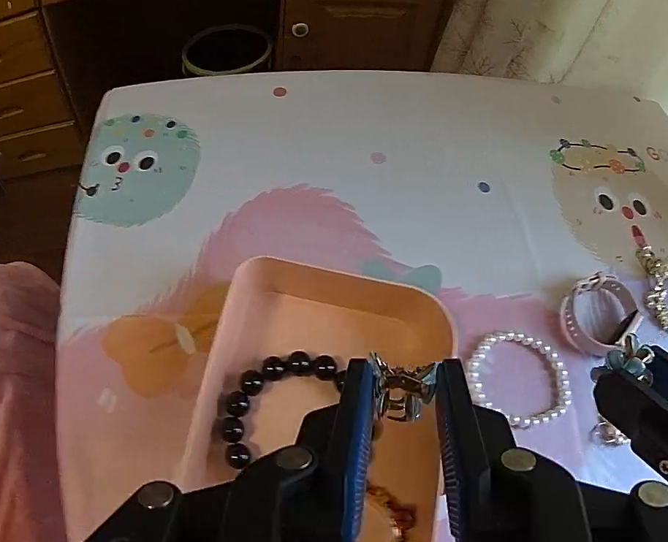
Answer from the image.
Distance between the surface at [144, 210] and the pink tray at [327, 292] please
If something is missing from the image, reply NOT_FOUND. -> approximately 156 millimetres
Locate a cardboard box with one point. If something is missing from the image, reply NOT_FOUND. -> NOT_FOUND
Which has the larger distance to the camera, the small metal hair clip at [403, 387] or the surface at [525, 1]? If something is missing from the image, reply NOT_FOUND. -> the surface at [525, 1]
